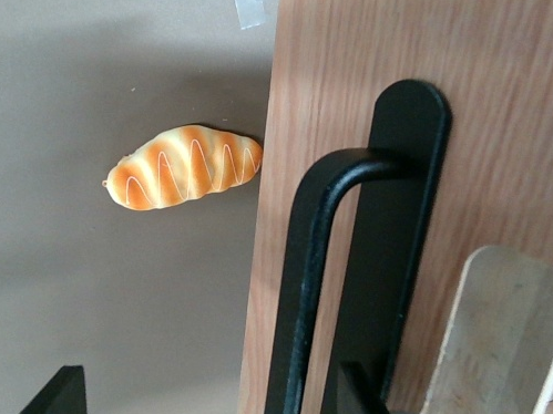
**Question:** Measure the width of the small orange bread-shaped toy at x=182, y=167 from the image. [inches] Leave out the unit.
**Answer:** 2.3

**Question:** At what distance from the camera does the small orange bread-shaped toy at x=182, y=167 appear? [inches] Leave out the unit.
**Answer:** 13.4

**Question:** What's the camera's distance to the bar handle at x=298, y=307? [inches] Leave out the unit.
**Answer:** 5.1

